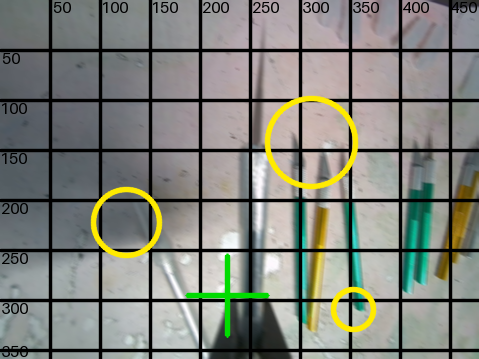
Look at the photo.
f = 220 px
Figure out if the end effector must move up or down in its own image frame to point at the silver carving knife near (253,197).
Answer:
up
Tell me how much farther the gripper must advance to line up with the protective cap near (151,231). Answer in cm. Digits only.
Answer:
4.3
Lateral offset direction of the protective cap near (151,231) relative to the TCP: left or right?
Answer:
left
